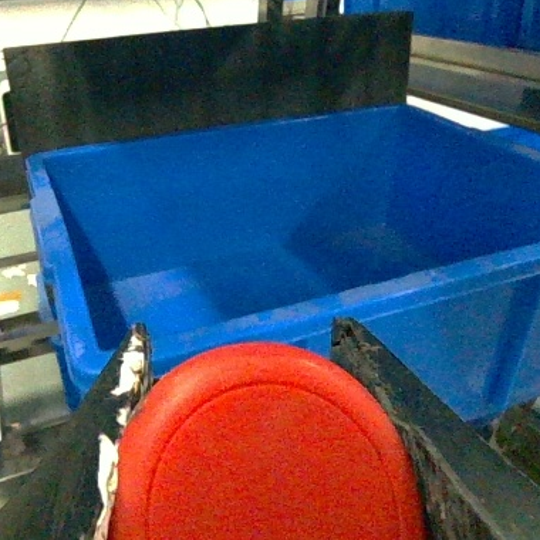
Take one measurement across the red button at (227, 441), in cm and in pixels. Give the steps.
Actual span ≈ 3.4 cm
Opposite edges: (120, 441), (400, 441)
Span in the image = 400 − 120 = 280 px
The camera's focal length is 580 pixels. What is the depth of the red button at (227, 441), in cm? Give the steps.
Depth = focal length × actual span / span in the image = 580 × 3.4 / 280 = 7.0 cm
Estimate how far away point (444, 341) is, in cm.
39.5
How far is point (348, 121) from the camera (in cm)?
68.3
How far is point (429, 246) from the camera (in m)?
0.687
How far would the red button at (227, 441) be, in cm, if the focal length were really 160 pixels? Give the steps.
Depth = focal length × actual span / span in the image = 160 × 3.4 / 280 = 1.9 cm
